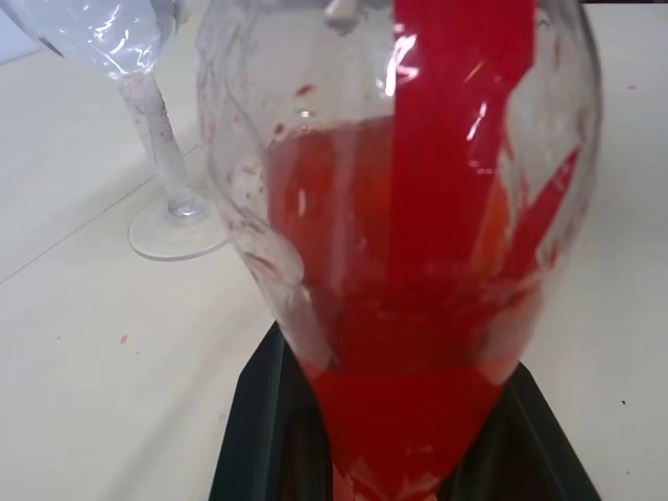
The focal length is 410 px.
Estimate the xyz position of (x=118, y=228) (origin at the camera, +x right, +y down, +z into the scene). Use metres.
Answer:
(-0.133, -0.015, 0.250)

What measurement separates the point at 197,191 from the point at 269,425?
0.215m

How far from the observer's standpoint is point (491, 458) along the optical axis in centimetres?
6.5

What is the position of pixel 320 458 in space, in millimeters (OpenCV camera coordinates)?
(-2, 33, 65)

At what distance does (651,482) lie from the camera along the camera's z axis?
0.424 feet

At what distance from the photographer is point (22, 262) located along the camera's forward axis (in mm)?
235

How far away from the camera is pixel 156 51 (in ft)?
0.574

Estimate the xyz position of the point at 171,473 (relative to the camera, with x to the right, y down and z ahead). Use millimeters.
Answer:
(-57, 77, 141)

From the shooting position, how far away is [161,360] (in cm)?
17.5

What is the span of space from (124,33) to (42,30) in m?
0.029

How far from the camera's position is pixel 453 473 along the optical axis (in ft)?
0.219

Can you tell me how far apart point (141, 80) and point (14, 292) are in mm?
134

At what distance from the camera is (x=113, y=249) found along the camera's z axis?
0.236 metres

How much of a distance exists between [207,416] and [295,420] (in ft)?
0.358

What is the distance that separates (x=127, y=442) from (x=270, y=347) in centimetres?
11.4

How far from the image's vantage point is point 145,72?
0.591 feet

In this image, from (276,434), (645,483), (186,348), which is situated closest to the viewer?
(276,434)

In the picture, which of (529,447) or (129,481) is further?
(129,481)

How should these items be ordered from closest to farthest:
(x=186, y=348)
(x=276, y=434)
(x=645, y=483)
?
(x=276, y=434) < (x=645, y=483) < (x=186, y=348)

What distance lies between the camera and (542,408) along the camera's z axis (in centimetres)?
6.5

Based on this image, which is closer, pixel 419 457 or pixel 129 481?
pixel 419 457

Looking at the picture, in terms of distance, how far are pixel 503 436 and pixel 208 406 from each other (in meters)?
0.124
